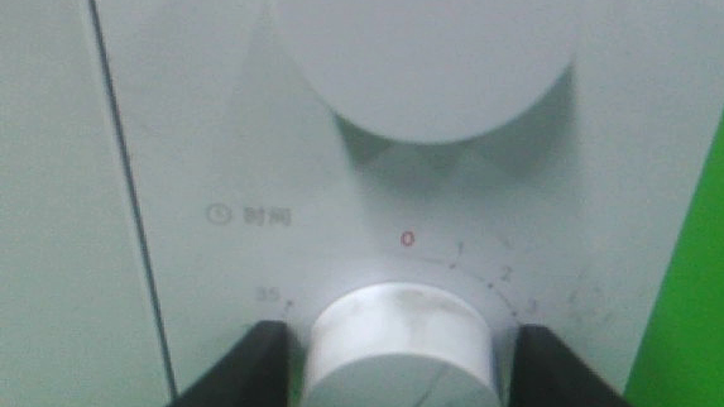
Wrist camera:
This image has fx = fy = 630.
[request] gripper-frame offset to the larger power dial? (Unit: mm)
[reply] Right by 2mm, up by 65mm and back by 26mm.
